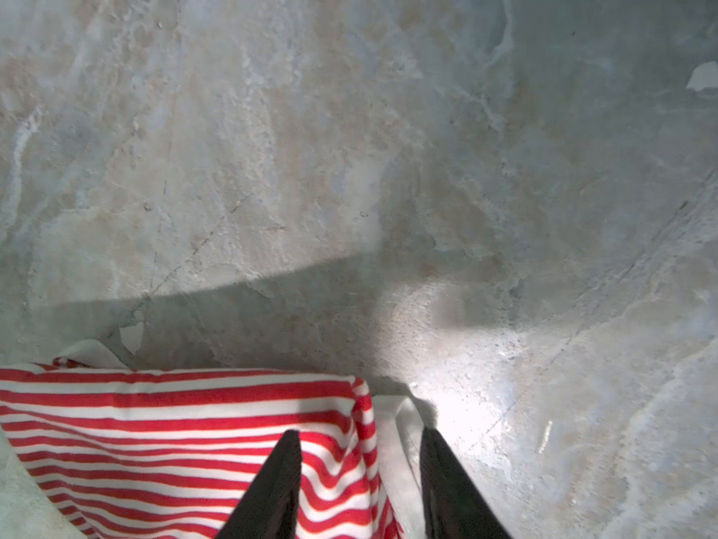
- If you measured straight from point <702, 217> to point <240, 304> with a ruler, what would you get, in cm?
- ~16.7 centimeters.
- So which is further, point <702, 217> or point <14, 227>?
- Point <14, 227>.
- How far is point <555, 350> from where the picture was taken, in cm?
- ~11.4 centimeters.
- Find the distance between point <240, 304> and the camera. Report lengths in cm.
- ~14.5 centimeters.
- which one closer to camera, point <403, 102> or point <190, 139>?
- Point <403, 102>.
